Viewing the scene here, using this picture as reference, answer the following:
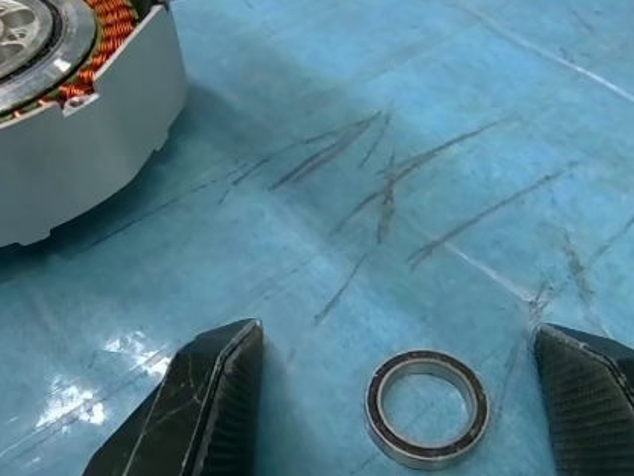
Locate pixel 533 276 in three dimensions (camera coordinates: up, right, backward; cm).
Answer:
(-0.8, 4.2, -11.6)

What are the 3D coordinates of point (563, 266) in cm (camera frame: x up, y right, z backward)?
(-0.6, 4.9, -11.8)

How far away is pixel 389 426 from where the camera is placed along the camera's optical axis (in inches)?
3.68

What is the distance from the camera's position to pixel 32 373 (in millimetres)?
105

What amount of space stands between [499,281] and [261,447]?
5.5 centimetres

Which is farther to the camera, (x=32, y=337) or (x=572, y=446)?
(x=32, y=337)

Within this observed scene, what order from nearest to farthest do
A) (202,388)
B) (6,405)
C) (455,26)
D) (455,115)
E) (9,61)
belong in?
(202,388)
(6,405)
(9,61)
(455,115)
(455,26)

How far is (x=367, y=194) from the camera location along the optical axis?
134mm

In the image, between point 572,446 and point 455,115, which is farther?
point 455,115

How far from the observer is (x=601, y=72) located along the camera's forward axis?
16.4 cm

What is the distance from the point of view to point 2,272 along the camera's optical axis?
0.403ft

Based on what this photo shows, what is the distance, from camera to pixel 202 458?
0.067 m

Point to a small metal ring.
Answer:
(426, 405)

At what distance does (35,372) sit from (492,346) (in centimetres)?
8.1

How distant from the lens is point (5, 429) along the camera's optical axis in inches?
3.86

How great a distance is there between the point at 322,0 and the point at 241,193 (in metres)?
0.093

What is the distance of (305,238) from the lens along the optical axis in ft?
0.411

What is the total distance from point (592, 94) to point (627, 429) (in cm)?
11.1
